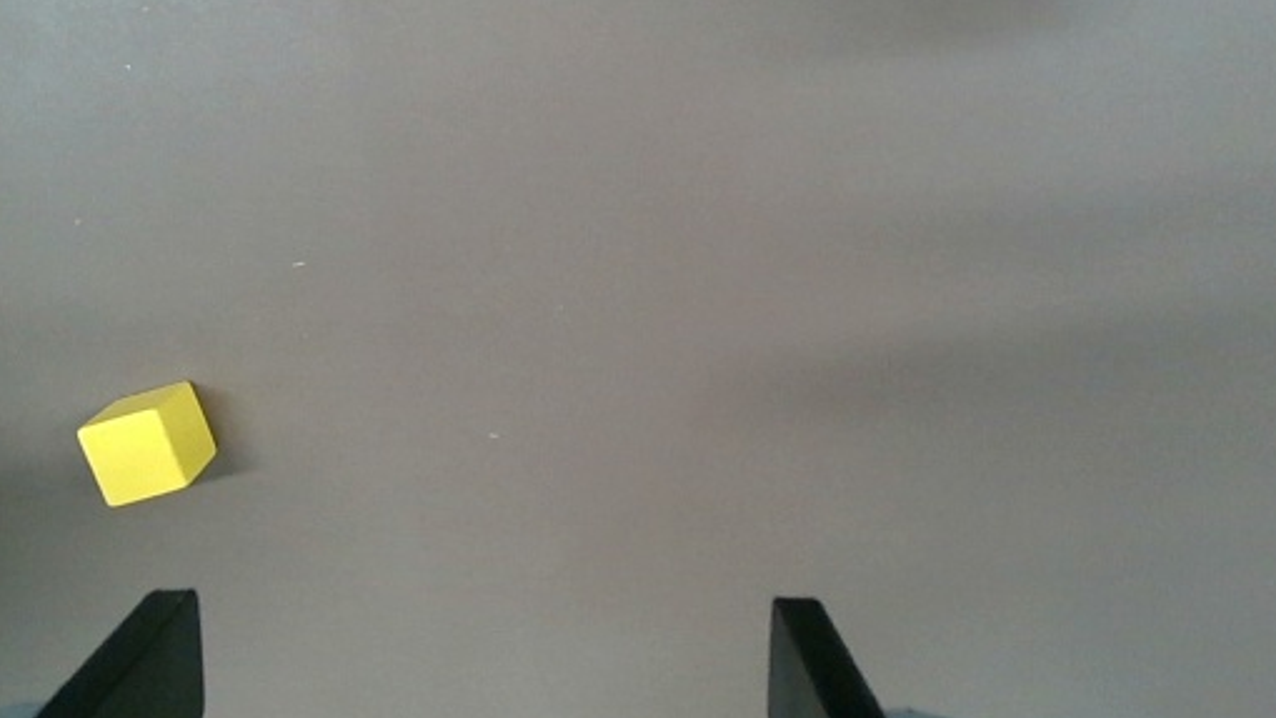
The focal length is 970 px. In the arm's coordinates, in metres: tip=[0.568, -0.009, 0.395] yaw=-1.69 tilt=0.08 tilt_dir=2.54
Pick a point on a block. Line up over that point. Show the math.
Block: pixel (151, 444)
Going straight down, the gripper lands at: (558, 244)
Offset right in the image ≈ -0.223 m
Offset up in the image ≈ -0.101 m
Image right, in the arm's axes = (cos(yaw), sin(yaw)) = (cos(-1.69), sin(-1.69)) = (-0.119, -0.993)
Image up, in the arm's axes = (-sin(yaw), cos(yaw)) = (0.993, -0.119)
Move = offset right × image right + offset up × image up = -0.223 × (-0.119, -0.993) + (-0.101) × (0.993, -0.119) = (-0.074, 0.233) m
Target = tip + move = (0.568, -0.009) + (-0.074, 0.233) = (0.494, 0.224) m
Length of the move = √((-0.074)² + 0.233²) = 0.244 m
Lined up before moving (within 0.02 m)? 0.244 ≥ 0.02, so no
